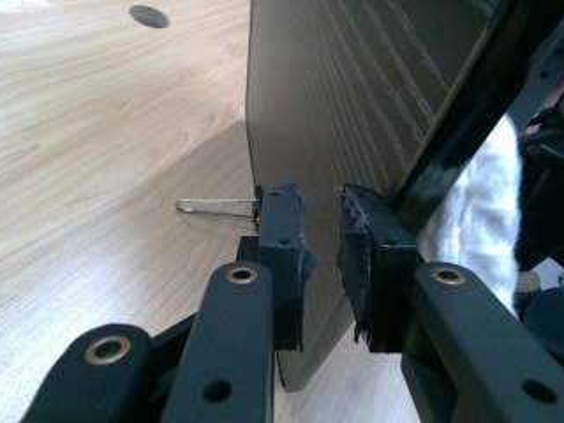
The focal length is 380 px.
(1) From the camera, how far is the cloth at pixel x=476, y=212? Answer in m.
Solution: It's 0.121 m away.
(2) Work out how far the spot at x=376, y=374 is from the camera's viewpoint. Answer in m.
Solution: I'd say 0.313 m.
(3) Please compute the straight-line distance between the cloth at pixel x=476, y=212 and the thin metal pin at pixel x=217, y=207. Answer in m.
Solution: Just about 0.257 m.
